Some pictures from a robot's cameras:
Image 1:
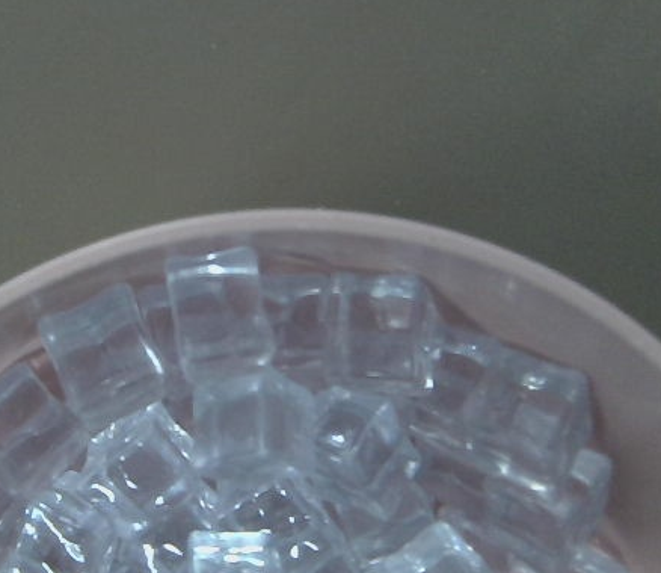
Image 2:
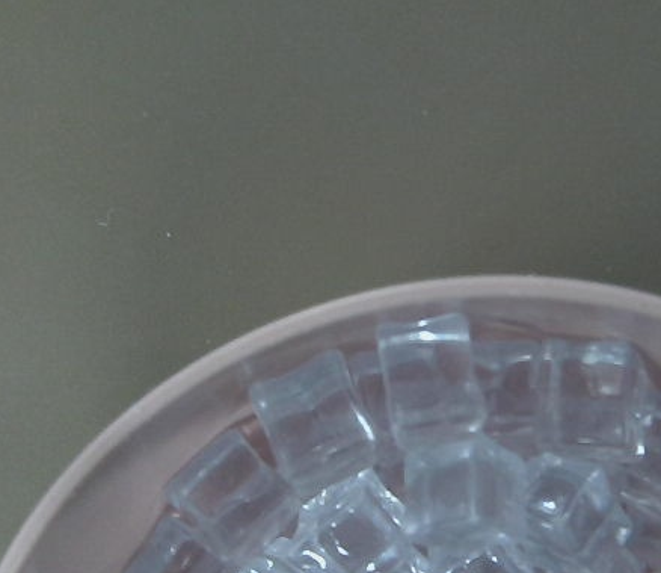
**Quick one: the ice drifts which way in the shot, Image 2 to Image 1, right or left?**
left

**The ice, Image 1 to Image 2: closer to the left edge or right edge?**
right edge

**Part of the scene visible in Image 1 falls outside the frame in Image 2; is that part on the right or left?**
right

